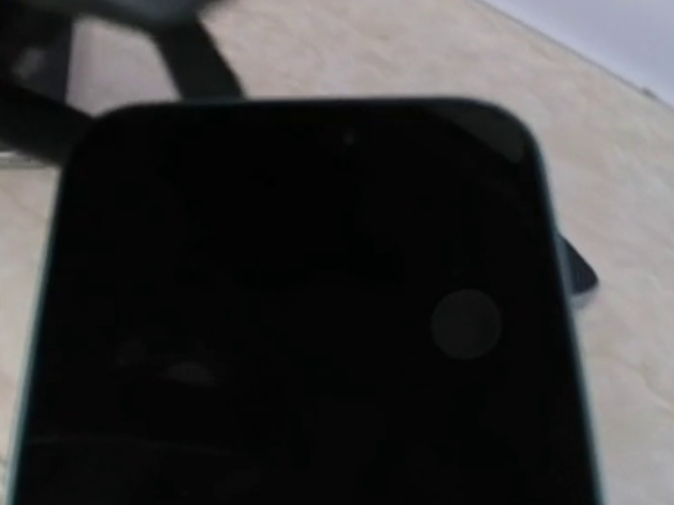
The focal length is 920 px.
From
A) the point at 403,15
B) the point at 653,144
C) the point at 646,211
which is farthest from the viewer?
the point at 403,15

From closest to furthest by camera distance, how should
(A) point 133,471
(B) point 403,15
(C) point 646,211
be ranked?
(A) point 133,471
(C) point 646,211
(B) point 403,15

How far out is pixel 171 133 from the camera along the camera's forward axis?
0.435 feet

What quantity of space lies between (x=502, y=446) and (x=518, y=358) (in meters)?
0.01

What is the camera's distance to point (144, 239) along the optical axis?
0.404 feet

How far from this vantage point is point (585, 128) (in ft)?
1.64

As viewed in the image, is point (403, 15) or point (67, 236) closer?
point (67, 236)

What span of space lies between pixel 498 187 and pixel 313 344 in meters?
0.04

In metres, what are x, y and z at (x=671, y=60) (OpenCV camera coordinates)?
(0.213, -0.121, 0.562)

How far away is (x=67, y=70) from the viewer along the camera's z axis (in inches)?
17.17

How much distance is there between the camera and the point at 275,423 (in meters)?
0.11

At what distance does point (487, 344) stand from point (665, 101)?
51.4 centimetres

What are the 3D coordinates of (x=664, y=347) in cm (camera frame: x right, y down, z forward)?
(14.0, 4.1, 38.3)

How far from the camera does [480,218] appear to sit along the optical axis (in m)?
0.13

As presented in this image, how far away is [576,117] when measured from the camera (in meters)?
0.51

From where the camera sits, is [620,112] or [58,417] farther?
[620,112]

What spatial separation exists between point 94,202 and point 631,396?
11.23 inches

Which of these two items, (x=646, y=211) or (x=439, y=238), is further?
(x=646, y=211)

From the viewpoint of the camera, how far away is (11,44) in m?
0.17

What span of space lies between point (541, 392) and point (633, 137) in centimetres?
42.3

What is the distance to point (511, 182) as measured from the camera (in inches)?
5.08

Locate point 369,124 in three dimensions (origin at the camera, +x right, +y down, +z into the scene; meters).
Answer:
(0.005, -0.019, 0.134)
